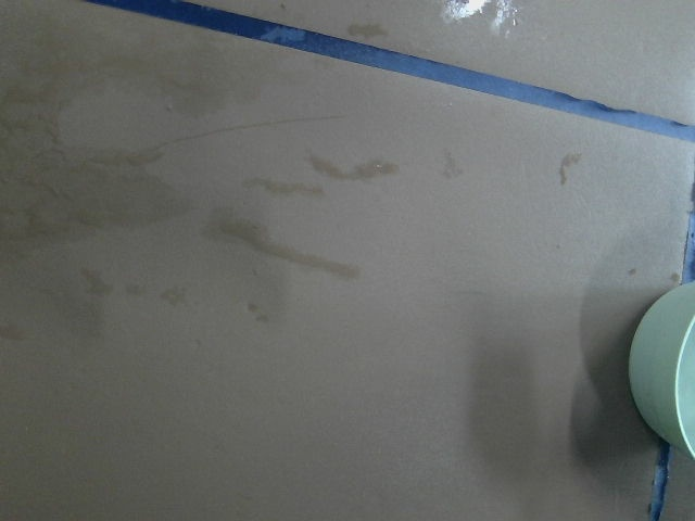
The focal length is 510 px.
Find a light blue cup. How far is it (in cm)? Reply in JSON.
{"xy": [662, 353], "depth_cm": 26.4}
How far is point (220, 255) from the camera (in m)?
0.242
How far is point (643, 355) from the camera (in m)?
0.281
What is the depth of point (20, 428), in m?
0.224
